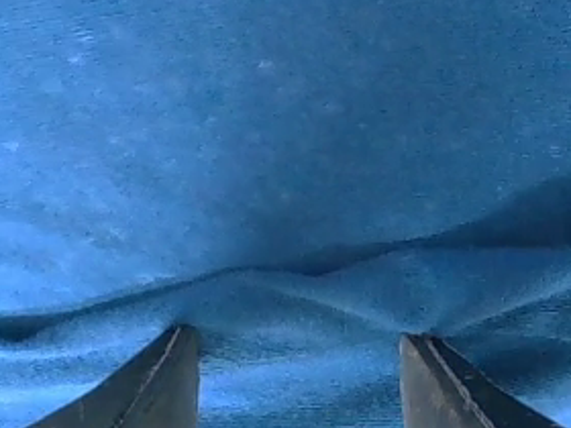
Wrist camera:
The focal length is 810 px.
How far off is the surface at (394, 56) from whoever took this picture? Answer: 4 in
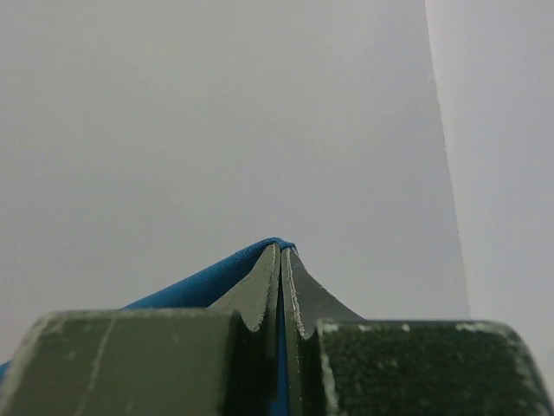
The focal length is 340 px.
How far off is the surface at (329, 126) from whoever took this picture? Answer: 21 in
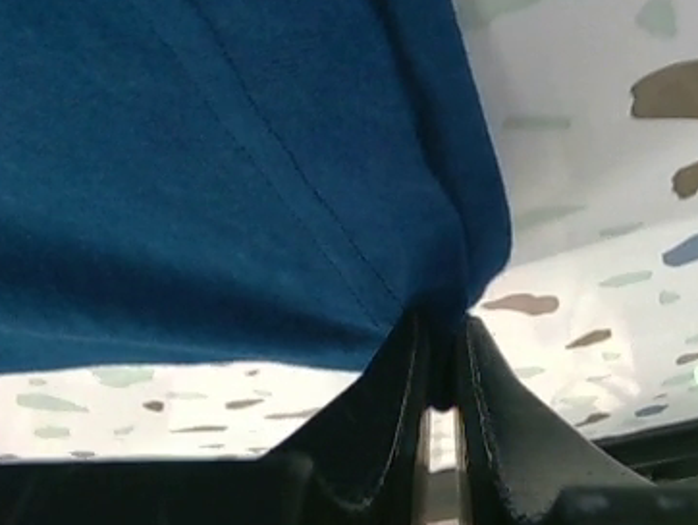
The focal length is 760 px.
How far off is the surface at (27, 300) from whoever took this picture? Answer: 6 in
